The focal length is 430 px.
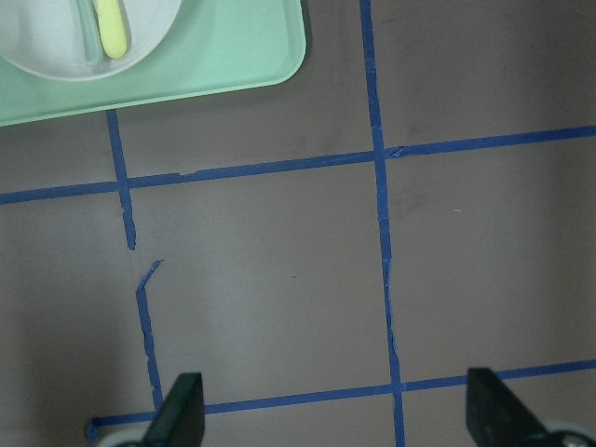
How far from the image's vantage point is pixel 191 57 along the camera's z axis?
392 mm

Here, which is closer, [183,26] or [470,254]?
[183,26]

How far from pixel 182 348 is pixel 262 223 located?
150 mm

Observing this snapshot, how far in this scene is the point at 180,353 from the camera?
43.4 cm

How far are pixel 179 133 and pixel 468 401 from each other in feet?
1.123

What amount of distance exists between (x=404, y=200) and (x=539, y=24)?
7.99 inches

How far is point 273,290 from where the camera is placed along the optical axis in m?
0.427

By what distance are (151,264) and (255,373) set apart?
5.95 inches

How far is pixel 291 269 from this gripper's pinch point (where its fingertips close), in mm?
265

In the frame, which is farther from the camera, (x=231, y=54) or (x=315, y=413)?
(x=315, y=413)

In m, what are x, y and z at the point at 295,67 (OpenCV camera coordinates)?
(-0.003, -0.143, 0.390)

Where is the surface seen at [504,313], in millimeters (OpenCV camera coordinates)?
(207, 89, 436)

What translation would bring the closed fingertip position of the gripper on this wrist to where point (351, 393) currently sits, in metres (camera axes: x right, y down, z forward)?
(0.041, 0.115, 0.284)

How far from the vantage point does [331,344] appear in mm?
436

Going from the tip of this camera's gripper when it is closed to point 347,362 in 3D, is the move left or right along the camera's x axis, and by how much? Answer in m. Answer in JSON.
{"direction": "right", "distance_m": 0.037}

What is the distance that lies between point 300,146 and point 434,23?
16.6 cm

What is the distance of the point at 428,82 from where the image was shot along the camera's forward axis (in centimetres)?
40.3

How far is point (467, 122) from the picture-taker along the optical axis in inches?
16.10

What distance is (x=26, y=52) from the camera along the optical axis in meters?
0.386

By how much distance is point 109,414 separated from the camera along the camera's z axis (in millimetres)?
440

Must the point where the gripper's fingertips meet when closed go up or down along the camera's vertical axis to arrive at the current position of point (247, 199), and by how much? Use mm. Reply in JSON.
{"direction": "up", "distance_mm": 83}

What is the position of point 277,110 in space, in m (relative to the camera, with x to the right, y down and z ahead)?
(-0.021, -0.108, 0.403)

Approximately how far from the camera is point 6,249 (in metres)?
0.415

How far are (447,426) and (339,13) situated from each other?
425 millimetres
